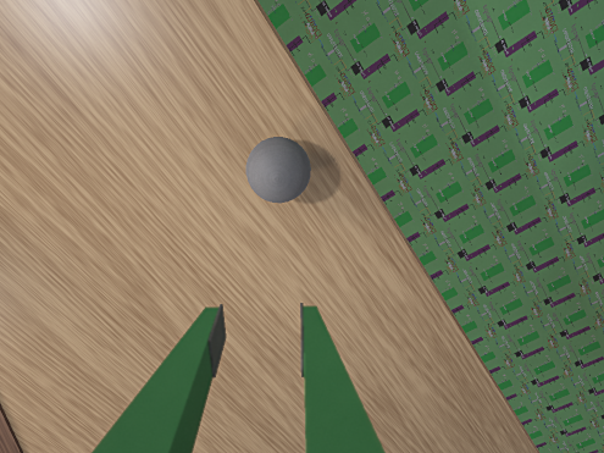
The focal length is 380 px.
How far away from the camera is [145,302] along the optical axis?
1.040ft

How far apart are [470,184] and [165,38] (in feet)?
3.65

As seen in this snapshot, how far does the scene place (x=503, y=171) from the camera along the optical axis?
1.16m

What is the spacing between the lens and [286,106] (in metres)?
0.26

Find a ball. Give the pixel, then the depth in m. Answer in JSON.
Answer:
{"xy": [278, 170], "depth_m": 0.231}

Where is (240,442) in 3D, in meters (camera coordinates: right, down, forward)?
(-0.064, 0.224, 0.382)

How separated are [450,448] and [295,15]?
1.01 metres

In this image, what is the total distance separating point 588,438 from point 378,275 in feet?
6.38

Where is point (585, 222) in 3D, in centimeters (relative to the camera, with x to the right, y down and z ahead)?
(90.0, -1.0, 122.6)

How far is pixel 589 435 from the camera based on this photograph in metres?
1.59

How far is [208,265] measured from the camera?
304 mm

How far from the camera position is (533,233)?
1.24 metres

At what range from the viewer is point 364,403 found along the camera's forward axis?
36.0 centimetres

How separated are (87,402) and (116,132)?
269 millimetres

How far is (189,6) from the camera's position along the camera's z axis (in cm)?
23.6
